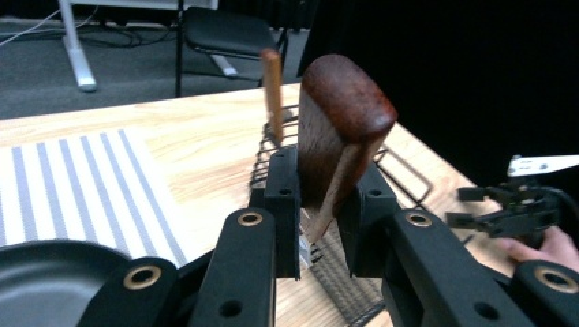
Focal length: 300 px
**Question:** Can you measure the surface at (116, 47) to the surface at (37, 164)?
A) 2860 mm
B) 5095 mm
C) 1605 mm
D) 901 mm
**Answer:** C) 1605 mm

**Question:** The surface at (116, 47) — depth?
A) 1643 mm
B) 3417 mm
C) 4927 mm
D) 2369 mm
**Answer:** A) 1643 mm

**Question:** Answer this for the image: the surface at (368, 32) closer to the camera than the surface at (135, 56)?
A) Yes
B) No
**Answer:** A) Yes

**Question:** For this image, determine the depth of the surface at (37, 164).
A) 341 mm
B) 632 mm
**Answer:** A) 341 mm

**Question:** How far does the camera sit from the surface at (232, 47)?
A) 597 mm
B) 1107 mm
**Answer:** B) 1107 mm

**Question:** Check whether the distance from the camera to the surface at (27, 256) is below 160 mm.
A) No
B) Yes
**Answer:** A) No

